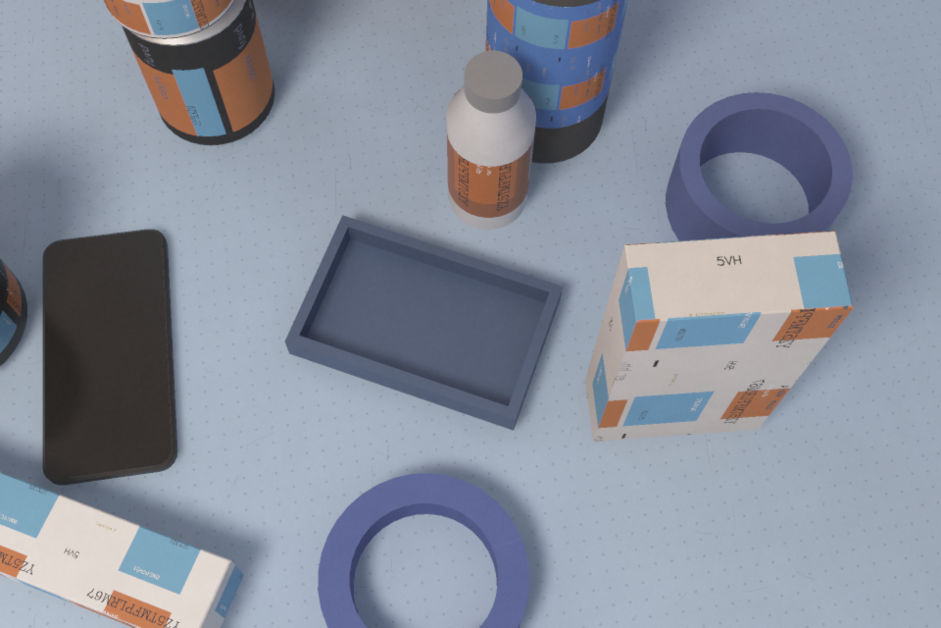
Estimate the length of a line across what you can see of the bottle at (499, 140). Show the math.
Physical size: about 4.7 cm
Opposite edges: (447, 140), (533, 140)
Size in pixels = 533 - 447 = 86 px
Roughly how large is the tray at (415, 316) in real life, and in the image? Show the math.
Physical size: about 13.6 cm
Opposite edges: (312, 281), (538, 358)
Size in pixels = sqrt((538 - 312)^2 + (358 - 281)^2) = 239 px
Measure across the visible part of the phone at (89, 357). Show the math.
Physical size: about 7.3 cm
Opposite edges: (42, 360), (171, 353)
Size in pixels = sqrt((171 - 42)^2 + (360 - 353)^2) = 129 px
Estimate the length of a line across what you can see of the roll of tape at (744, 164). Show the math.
Physical size: about 10.2 cm
Opposite edges: (673, 169), (849, 158)
Size in pixels = sqrt((849 - 673)^2 + (169 - 158)^2) = 176 px
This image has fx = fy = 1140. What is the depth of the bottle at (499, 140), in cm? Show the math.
Distance = focal length * physical size / size in pixels = 1140 * 4.7 / 86 = 62.3 cm
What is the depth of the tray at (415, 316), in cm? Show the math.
Distance = focal length * physical size / size in pixels = 1140 * 13.6 / 239 = 64.9 cm
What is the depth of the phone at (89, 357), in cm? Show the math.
Distance = focal length * physical size / size in pixels = 1140 * 7.3 / 129 = 64.5 cm
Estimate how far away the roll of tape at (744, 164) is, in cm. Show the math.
Distance = focal length * physical size / size in pixels = 1140 * 10.2 / 176 = 66.1 cm
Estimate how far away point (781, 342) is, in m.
0.515
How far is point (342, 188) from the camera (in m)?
0.698
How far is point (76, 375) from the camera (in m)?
0.639
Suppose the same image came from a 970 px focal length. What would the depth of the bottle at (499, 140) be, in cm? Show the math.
Distance = focal length * physical size / size in pixels = 970 * 4.7 / 86 = 53.0 cm
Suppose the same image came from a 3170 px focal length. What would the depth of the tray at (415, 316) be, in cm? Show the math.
Distance = focal length * physical size / size in pixels = 3170 * 13.6 / 239 = 180.4 cm
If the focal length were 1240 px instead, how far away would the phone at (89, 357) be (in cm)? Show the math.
Distance = focal length * physical size / size in pixels = 1240 * 7.3 / 129 = 70.2 cm
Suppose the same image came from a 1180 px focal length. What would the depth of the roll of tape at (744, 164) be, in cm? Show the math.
Distance = focal length * physical size / size in pixels = 1180 * 10.2 / 176 = 68.4 cm
